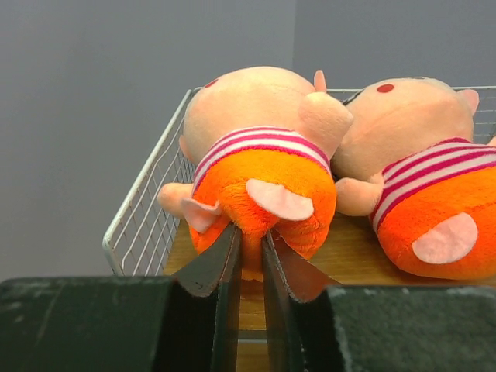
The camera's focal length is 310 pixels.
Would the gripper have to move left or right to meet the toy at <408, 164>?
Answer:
right
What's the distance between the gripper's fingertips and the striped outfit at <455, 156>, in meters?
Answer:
0.127
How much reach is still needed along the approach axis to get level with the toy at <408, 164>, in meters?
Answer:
0.050
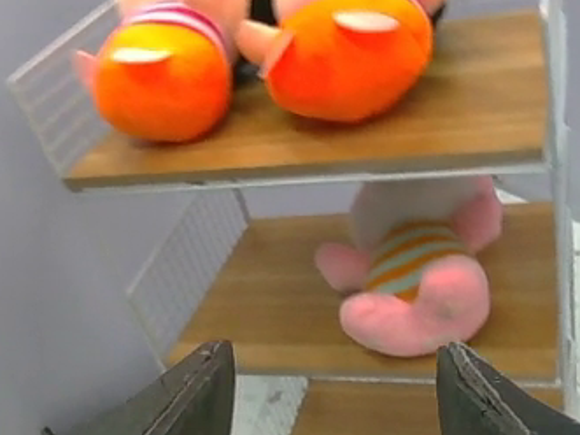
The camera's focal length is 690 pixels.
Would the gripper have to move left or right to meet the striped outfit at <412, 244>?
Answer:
right
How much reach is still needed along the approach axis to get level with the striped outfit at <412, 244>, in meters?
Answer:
0.220
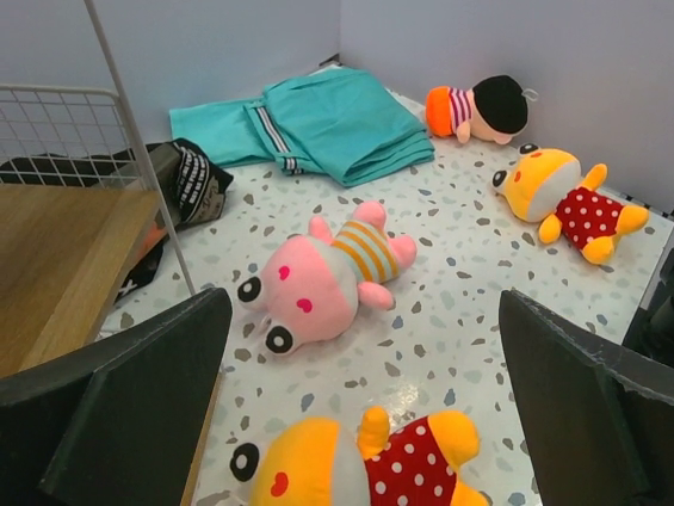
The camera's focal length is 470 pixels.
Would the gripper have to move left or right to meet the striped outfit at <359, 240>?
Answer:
left
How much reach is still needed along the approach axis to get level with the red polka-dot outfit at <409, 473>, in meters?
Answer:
0.015
